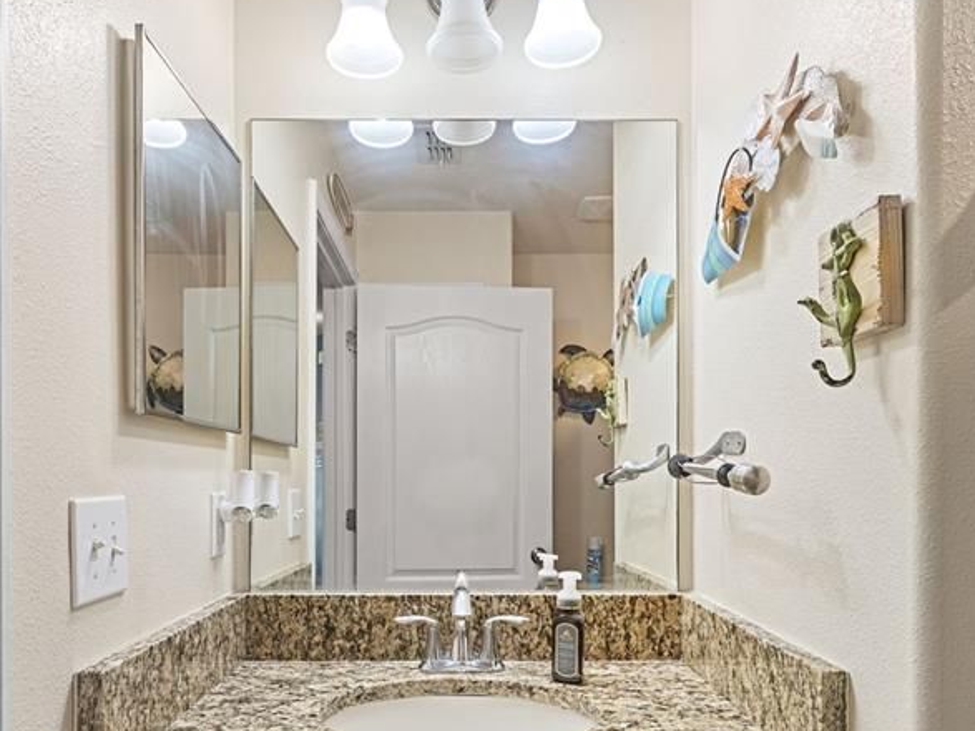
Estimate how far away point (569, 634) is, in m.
1.470
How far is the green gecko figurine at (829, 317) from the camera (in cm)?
91.0
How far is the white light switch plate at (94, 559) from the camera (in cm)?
103.9
